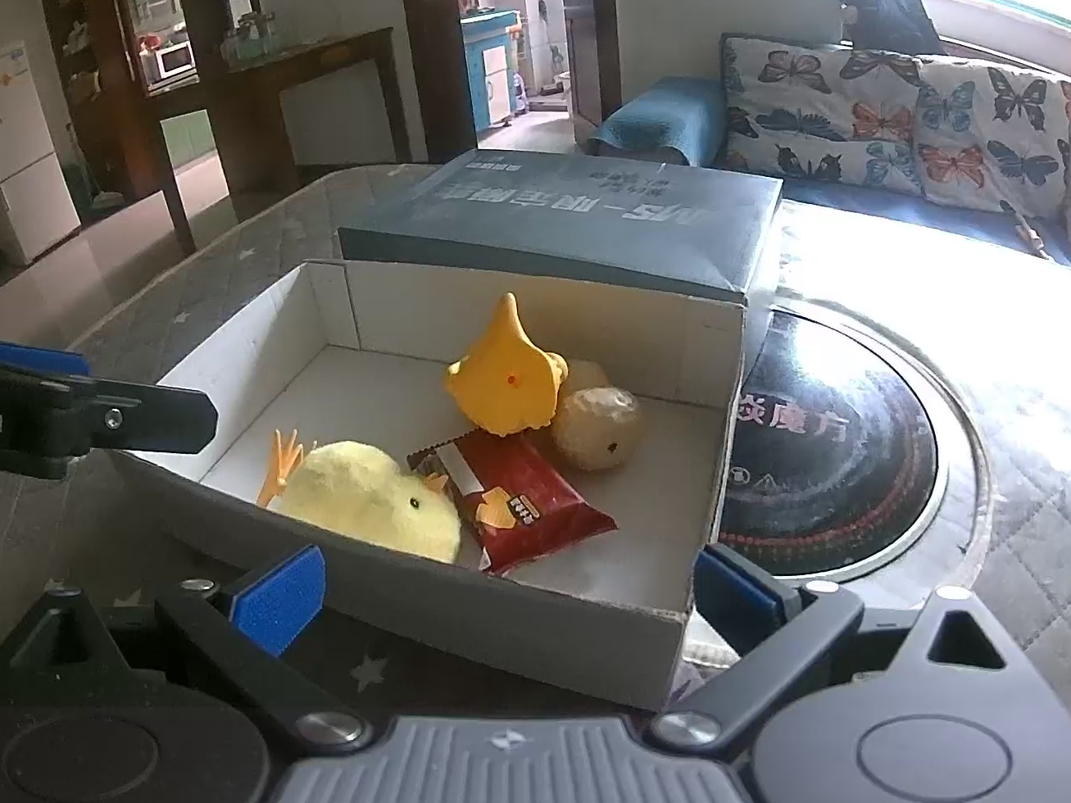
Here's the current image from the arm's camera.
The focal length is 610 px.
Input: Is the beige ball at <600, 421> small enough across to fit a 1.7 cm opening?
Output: No
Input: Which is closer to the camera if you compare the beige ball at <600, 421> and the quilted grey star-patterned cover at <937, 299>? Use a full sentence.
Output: Between the beige ball at <600, 421> and the quilted grey star-patterned cover at <937, 299>, the lens is nearest to the beige ball.
